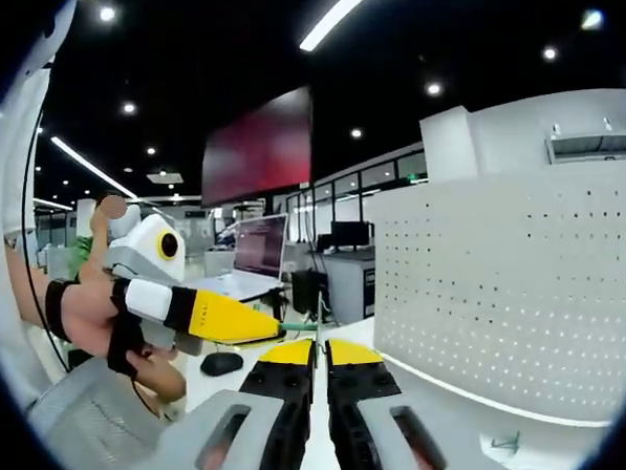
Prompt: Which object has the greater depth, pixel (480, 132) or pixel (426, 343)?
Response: Pixel (480, 132).

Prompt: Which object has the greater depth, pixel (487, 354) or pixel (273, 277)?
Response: Pixel (273, 277).

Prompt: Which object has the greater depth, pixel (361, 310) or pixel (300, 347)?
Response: Pixel (361, 310).

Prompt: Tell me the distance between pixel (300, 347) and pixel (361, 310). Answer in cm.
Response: Approximately 230.7 cm.

